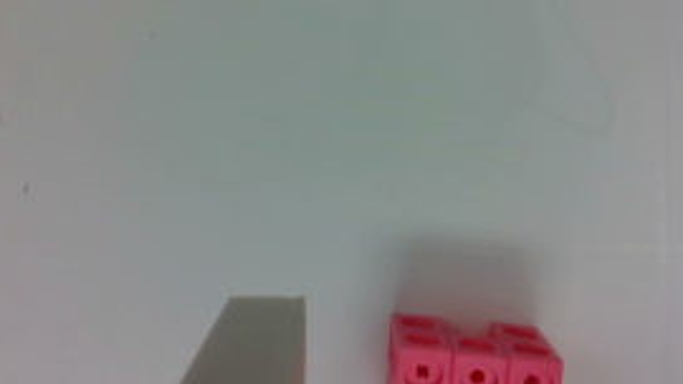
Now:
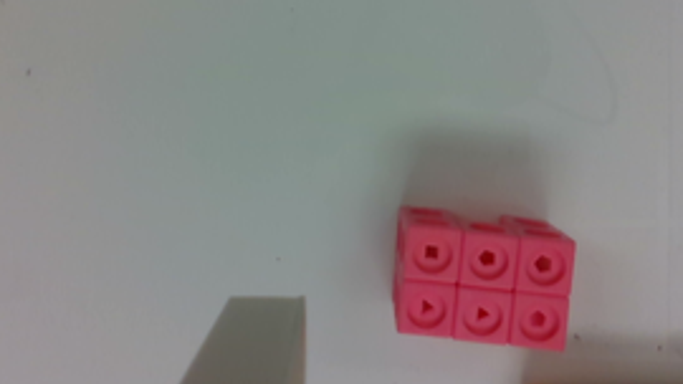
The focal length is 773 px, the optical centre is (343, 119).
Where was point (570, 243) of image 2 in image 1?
[558, 362]
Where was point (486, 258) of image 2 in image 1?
[477, 377]
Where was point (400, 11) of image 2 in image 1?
[390, 123]
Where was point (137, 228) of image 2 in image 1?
[134, 338]
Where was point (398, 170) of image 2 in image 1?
[389, 278]
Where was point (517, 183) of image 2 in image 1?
[506, 290]
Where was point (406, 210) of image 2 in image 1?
[397, 320]
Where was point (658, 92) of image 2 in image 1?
[642, 201]
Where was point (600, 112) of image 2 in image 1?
[586, 220]
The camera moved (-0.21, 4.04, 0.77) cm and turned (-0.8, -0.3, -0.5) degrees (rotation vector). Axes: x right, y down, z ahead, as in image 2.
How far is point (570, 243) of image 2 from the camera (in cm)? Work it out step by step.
Same point in image 1: (558, 362)
Lens distortion: small
Without the rotation = (558, 362) rotated by (0.8, 0.3, 0.5) degrees = (559, 352)
Disparity in y = 352 − 243 = 109 px
Pixels from centre = 352 − 119 = 233 px
Depth = (focal length × move down − pixels from centre × move ahead) ÷ disparity = (773 × 4.04 − 233 × 0.77) ÷ 109 = (3122.92 − 179.41) ÷ 109 = 2943.51 ÷ 109 = 27.0 cm
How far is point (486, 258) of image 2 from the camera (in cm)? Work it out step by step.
Same point in image 1: (477, 377)
Lens distortion: small
Without the rotation = (477, 377) rotated by (0.8, 0.3, 0.5) degrees = (478, 366)
Disparity in y = 366 − 258 = 108 px
Pixels from centre = 366 − 119 = 247 px
Depth = (focal length × move down − pixels from centre × move ahead) ÷ disparity = (773 × 4.04 − 247 × 0.77) ÷ 108 = (3122.92 − 190.19) ÷ 108 = 2932.73 ÷ 108 = 27.2 cm
